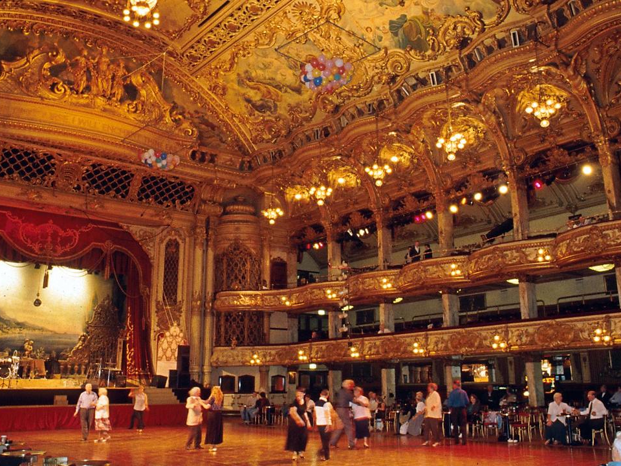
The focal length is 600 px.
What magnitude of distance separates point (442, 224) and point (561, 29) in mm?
7549

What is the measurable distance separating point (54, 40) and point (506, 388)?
66.1ft

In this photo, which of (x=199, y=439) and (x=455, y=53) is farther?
(x=455, y=53)

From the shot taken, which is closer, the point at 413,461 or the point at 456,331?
the point at 413,461

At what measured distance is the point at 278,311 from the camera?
25661 mm

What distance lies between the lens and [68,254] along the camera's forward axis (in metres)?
22.3

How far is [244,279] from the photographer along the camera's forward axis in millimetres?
25793

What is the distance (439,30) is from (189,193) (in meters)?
12.5

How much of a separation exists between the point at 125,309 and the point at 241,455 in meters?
14.5

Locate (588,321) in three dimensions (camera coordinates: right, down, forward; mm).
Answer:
(7218, 2306, 15338)

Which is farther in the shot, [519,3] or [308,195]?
[308,195]

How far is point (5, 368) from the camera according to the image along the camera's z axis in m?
20.8

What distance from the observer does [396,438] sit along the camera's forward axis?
15.2m

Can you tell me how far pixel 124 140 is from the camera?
21.8m

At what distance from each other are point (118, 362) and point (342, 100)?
13192mm

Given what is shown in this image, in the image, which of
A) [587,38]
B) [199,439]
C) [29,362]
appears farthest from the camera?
[29,362]

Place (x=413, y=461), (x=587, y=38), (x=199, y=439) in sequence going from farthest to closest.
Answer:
(x=587, y=38) → (x=199, y=439) → (x=413, y=461)

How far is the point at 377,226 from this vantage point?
75.3 feet

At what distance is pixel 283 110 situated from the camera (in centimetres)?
2288

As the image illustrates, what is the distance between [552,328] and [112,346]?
54.2ft

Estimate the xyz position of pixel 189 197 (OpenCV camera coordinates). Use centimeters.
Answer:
(-505, -147, 2530)

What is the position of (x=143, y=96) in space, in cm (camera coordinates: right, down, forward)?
(-620, -510, 2267)

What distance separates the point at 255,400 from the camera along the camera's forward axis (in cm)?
2295
